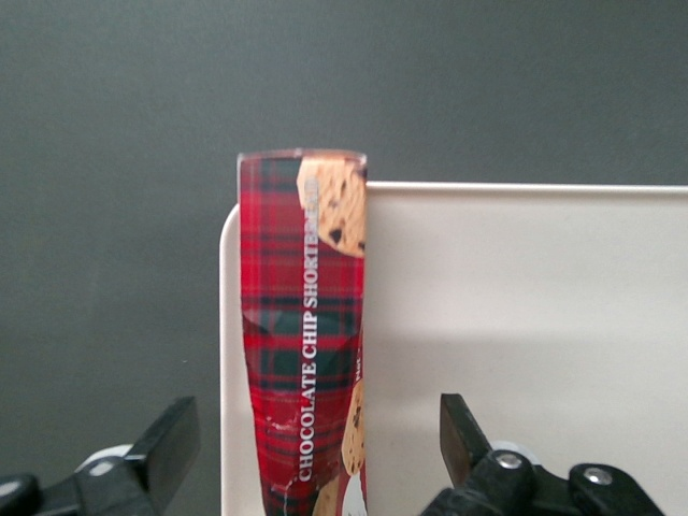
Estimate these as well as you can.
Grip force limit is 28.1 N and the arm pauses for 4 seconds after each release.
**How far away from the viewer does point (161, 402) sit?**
Its depth is about 8.4 in.

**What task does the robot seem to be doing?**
It seems to be picking up a packet of shortbread from a tray or placing it there.

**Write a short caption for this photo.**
A red tartan chocolate chip shortbread package sits between two black gripper fingers, over the edge of a pale tray.

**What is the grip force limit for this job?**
The grip force limit is 28.1 N.

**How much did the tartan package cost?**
The photo can't tell us its price.

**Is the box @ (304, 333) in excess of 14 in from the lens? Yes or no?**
no

